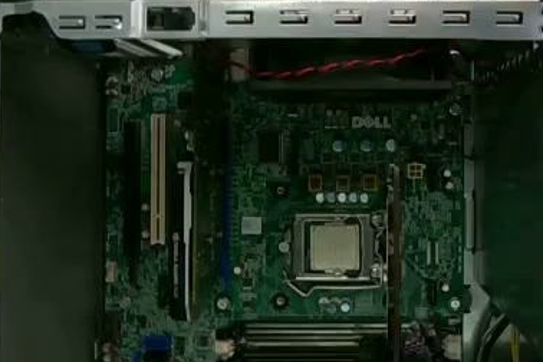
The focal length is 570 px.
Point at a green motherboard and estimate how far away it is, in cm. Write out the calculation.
Pixel: (252, 197)
Edges: (106, 240), (462, 244)
Apparent size = √((462 - 106)² + (244 - 240)²) = 356 px
Actual size ≈ 24.1 cm
Depth = focal length × actual size / apparent size = 570 × 24.1 / 356 = 38.6 cm
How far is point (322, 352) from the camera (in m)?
0.38
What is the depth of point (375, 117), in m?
0.39
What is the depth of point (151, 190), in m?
0.37
